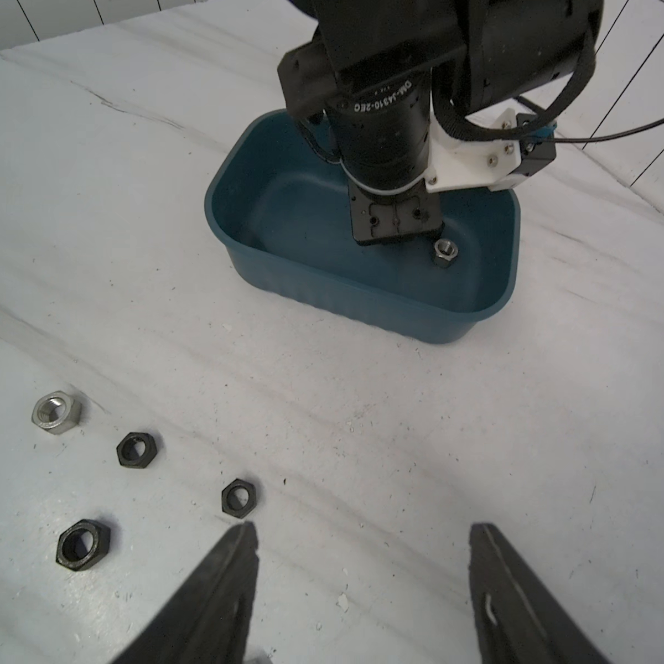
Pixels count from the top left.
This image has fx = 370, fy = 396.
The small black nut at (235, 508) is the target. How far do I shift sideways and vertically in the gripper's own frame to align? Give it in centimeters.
left: 8.6 cm and down: 11.8 cm
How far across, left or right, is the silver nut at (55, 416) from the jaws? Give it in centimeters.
left: 21.7 cm
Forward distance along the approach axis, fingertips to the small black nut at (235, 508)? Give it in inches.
4.2 in
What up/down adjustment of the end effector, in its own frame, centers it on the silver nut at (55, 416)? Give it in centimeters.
down: 7.7 cm
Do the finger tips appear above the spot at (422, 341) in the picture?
no
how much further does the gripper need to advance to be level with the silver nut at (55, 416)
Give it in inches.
5.6 in
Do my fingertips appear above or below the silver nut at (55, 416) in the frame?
below
